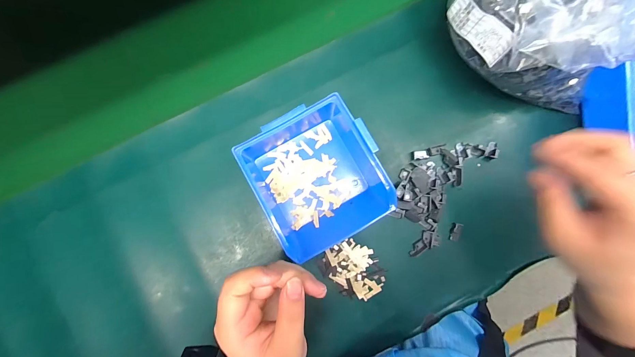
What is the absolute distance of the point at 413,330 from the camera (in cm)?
31.3

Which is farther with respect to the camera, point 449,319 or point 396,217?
point 449,319

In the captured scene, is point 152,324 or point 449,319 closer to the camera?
point 152,324

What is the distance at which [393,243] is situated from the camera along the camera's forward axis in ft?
1.057

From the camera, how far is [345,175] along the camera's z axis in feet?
1.070

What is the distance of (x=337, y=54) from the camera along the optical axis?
0.335 meters

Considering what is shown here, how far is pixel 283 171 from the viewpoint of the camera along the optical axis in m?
0.325

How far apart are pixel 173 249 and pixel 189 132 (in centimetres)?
14.0

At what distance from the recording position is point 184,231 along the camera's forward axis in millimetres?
324

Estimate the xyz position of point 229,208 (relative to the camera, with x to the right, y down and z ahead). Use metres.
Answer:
(-0.106, 0.036, 0.327)

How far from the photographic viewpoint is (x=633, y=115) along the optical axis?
10.48 inches

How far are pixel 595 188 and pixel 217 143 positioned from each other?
35.0 centimetres

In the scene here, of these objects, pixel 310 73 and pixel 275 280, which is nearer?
pixel 275 280

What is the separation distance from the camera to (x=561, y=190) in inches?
8.13

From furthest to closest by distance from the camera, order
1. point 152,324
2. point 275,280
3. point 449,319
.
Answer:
1. point 449,319
2. point 152,324
3. point 275,280

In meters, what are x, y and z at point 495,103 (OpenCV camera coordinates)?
(0.224, -0.095, 0.344)

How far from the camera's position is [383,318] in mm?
313

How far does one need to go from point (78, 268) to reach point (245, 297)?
259 millimetres

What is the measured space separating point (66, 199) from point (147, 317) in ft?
0.557

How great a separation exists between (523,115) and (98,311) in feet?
1.854

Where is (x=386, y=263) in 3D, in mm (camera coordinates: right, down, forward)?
(81, 99, 320)

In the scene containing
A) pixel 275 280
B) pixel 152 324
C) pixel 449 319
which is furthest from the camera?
pixel 449 319

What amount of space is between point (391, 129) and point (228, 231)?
0.762ft
